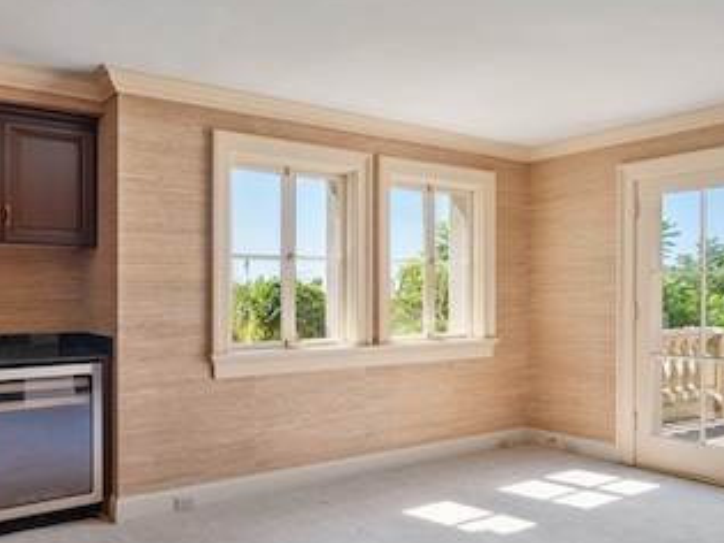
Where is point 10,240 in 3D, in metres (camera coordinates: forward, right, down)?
(3.83, -1.91, -0.16)

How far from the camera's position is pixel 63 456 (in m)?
3.74

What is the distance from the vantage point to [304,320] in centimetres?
469

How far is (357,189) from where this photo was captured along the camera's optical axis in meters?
4.85

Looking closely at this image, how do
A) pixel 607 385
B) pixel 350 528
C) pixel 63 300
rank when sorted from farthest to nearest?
pixel 607 385, pixel 63 300, pixel 350 528

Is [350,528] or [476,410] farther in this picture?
[476,410]

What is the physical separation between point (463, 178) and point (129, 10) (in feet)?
9.73

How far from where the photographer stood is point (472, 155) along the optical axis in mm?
5481

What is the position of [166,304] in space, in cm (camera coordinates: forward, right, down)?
(400, -111, 19)

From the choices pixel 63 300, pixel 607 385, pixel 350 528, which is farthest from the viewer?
pixel 607 385

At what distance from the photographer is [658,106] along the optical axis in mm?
4598

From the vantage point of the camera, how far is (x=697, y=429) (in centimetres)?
473

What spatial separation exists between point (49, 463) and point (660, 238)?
4126 millimetres

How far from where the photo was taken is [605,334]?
5.23 metres

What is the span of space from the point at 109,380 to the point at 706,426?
12.4 ft

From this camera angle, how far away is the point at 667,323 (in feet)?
16.2

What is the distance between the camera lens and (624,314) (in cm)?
510

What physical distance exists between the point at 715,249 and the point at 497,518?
7.47 ft

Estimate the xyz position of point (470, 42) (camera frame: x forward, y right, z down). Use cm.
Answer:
(342, 51, -108)

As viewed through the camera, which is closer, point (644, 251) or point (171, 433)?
point (171, 433)

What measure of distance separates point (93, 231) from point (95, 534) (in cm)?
167

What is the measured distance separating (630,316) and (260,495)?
2.84 m

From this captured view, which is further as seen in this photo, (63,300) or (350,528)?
(63,300)
